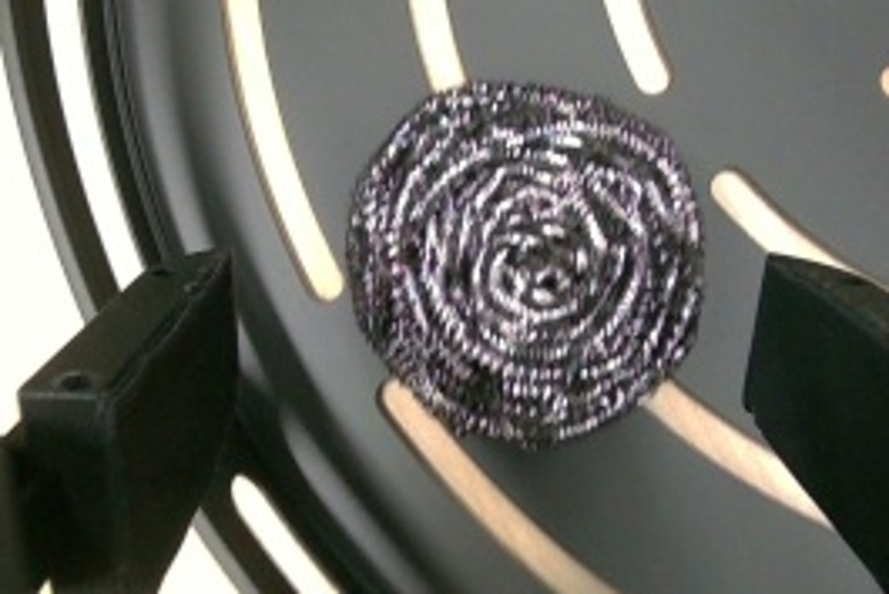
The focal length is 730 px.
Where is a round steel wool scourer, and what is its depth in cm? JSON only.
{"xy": [528, 236], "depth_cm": 11.5}
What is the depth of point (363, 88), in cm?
15.7
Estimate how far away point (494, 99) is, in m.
0.12
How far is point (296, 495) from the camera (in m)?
0.15
